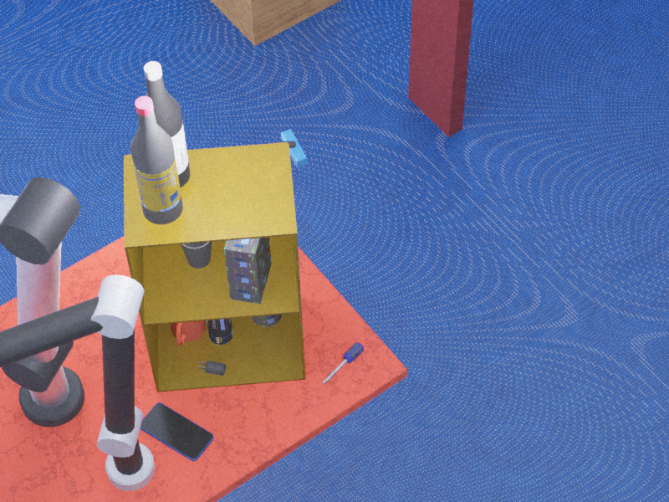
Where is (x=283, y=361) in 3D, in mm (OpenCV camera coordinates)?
(-112, 239, 3173)

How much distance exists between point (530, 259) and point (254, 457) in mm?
1602

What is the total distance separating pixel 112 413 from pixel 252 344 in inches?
19.62

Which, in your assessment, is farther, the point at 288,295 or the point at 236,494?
the point at 236,494

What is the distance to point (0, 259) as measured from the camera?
442.4 cm

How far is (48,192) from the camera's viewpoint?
2507 millimetres

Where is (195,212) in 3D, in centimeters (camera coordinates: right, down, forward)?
(-26.2, -7.2, 274.4)

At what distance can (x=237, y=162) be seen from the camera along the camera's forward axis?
2813mm

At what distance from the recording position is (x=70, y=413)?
3.078 m

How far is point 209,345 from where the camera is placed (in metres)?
3.198

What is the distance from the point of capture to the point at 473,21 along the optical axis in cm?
497.4

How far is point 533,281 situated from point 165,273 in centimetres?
165.5

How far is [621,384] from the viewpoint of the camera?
4.144 meters

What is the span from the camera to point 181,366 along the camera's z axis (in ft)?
10.397

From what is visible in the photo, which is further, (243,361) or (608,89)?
(608,89)

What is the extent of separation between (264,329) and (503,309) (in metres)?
1.257

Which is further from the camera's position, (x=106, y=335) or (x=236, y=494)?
(x=236, y=494)
